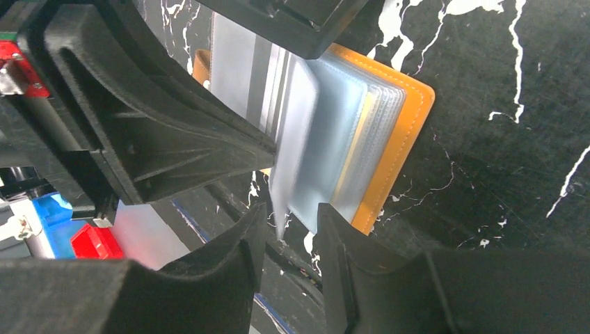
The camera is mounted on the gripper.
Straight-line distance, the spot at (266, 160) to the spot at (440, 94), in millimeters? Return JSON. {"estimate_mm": 97}
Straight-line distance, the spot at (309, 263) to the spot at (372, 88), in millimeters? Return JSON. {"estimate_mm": 151}
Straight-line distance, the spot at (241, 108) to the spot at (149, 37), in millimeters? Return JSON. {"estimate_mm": 75}
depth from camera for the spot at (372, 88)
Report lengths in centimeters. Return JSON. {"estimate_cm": 12.5}
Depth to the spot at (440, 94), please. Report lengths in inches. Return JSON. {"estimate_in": 5.1}
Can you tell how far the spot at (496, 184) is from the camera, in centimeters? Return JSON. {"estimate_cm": 12.5}
